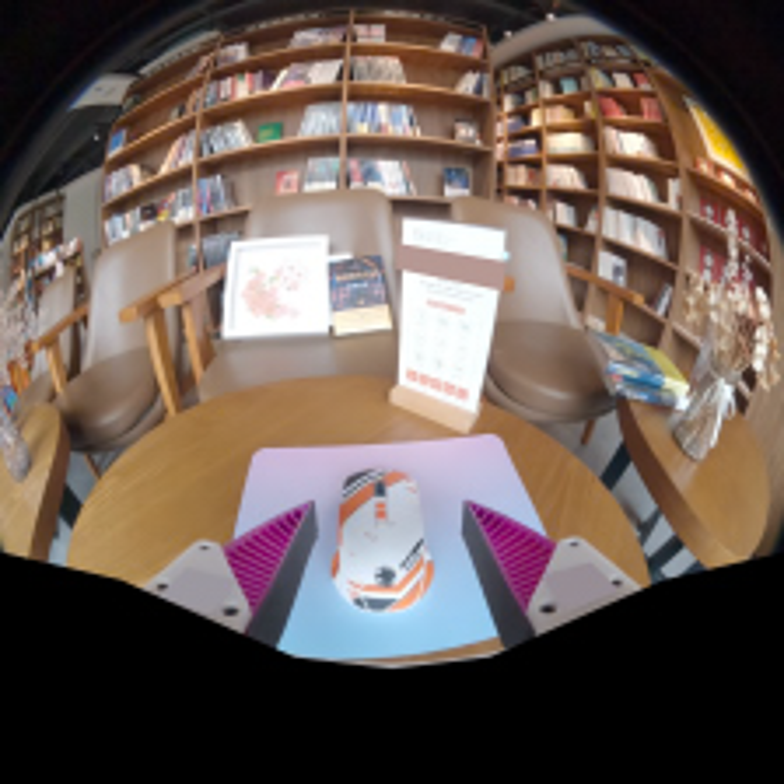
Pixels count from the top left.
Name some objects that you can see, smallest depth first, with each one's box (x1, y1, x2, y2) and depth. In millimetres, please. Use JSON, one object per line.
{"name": "white orange computer mouse", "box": [332, 469, 434, 612], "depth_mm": 170}
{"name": "menu sign with wooden base", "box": [388, 220, 508, 434], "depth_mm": 271}
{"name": "gradient mouse pad", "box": [234, 434, 542, 662], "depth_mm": 282}
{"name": "brown leather chair", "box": [452, 196, 640, 424], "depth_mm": 674}
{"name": "white framed picture", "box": [224, 234, 329, 340], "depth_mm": 744}
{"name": "colorful magazine", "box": [329, 256, 392, 336], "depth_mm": 771}
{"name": "brown leather chair", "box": [158, 189, 399, 413], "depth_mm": 794}
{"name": "dark blue book", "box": [444, 168, 469, 196], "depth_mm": 1530}

